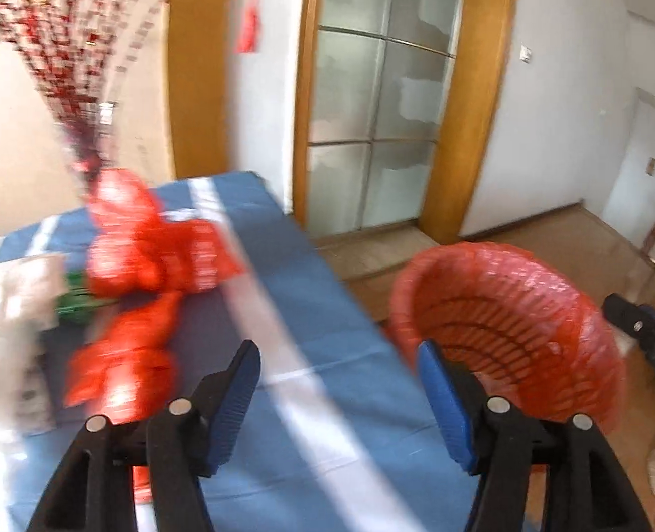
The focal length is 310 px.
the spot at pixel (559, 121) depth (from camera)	154 centimetres.
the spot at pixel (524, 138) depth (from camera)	145 centimetres.
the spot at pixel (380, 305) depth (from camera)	132 centimetres.
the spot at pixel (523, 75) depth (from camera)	115 centimetres.
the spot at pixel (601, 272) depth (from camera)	170 centimetres.
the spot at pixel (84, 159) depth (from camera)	37 centimetres.
